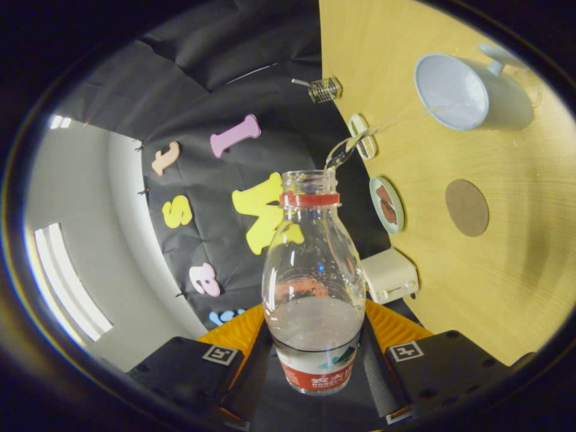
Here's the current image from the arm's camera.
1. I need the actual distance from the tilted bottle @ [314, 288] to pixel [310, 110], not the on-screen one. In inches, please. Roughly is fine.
35 in
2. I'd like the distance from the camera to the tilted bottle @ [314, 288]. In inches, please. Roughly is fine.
4 in
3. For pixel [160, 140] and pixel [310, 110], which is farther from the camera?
pixel [160, 140]
